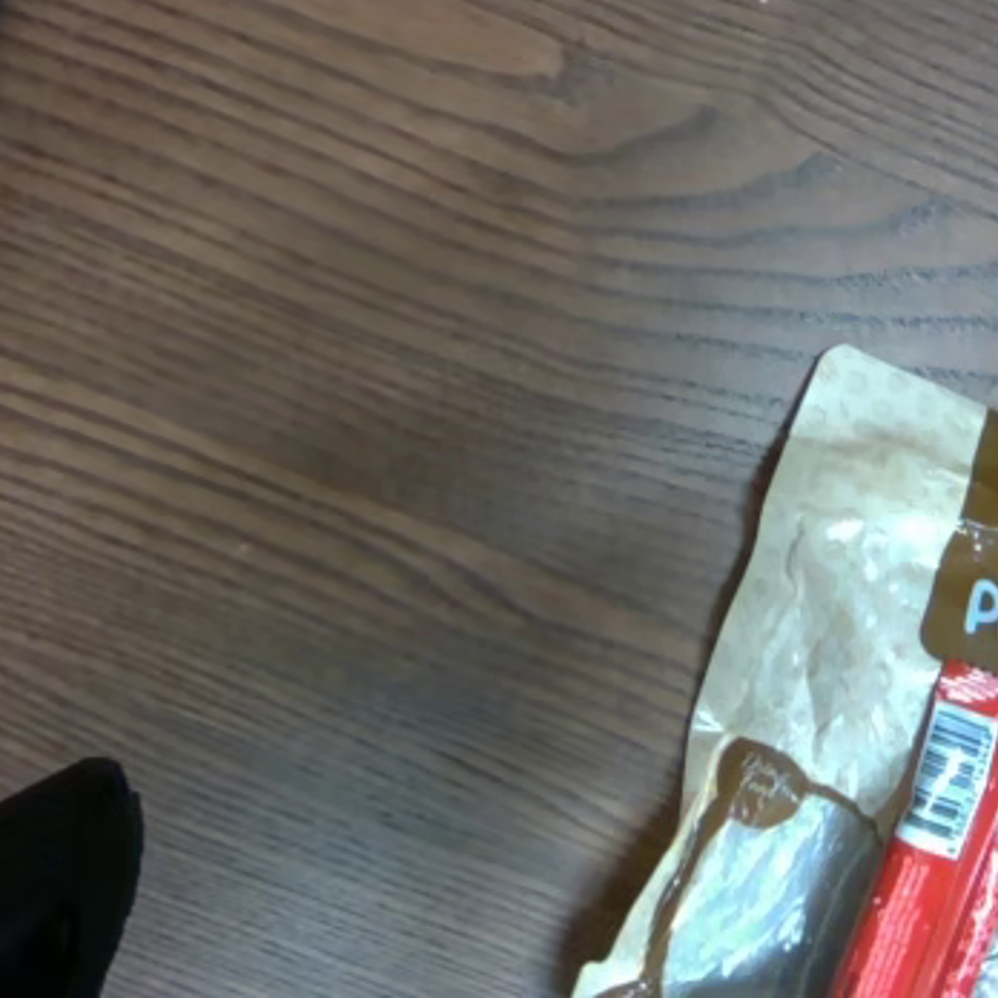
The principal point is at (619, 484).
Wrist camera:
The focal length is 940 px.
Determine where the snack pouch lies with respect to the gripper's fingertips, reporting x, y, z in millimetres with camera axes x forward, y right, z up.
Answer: (124, 84, 20)
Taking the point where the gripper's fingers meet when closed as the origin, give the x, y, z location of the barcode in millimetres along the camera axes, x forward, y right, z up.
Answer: (114, 79, -23)
